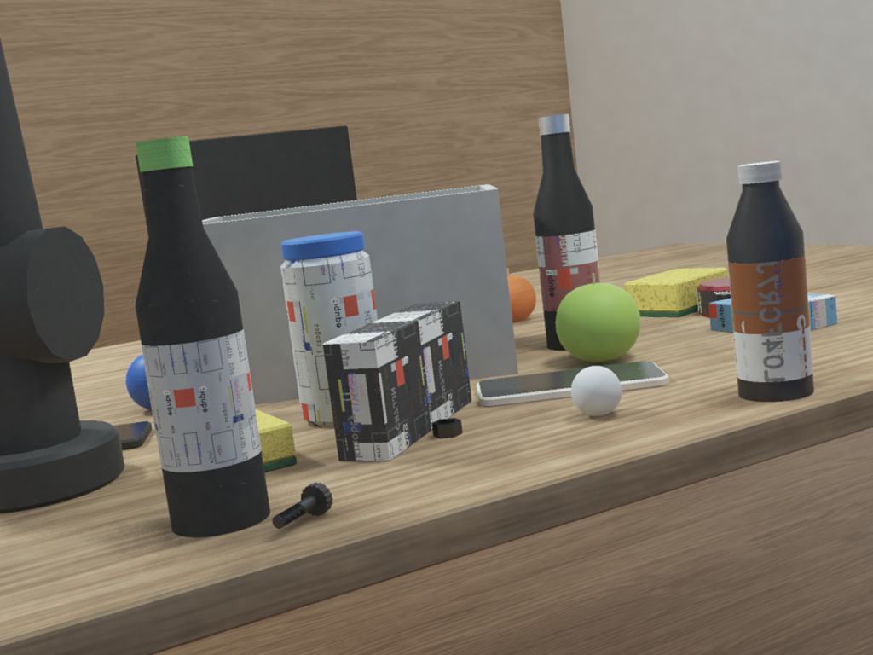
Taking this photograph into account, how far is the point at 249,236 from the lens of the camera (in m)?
0.965

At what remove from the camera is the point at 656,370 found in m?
0.887

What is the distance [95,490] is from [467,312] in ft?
1.214

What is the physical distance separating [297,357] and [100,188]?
141.60 inches

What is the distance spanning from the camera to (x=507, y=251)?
5.499 m

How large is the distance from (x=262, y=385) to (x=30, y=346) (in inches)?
11.33

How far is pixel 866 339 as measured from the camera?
94.7cm

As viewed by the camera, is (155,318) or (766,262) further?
(766,262)

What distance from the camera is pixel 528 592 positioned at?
7.073ft

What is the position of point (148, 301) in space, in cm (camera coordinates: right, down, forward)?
(-16.4, -1.5, 61.0)

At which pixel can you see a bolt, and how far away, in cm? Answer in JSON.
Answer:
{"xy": [309, 504], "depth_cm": 62.8}

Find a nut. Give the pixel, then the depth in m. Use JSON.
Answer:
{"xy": [447, 428], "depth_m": 0.782}

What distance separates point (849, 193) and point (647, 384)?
13.272ft

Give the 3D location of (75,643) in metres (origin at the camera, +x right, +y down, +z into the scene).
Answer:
(-0.177, 0.155, 0.525)

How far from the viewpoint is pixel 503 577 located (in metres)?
2.245

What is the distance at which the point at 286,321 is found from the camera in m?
0.976

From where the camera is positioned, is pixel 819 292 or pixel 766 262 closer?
pixel 766 262

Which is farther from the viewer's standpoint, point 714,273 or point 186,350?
point 714,273

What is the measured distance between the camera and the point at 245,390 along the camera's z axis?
0.632 meters
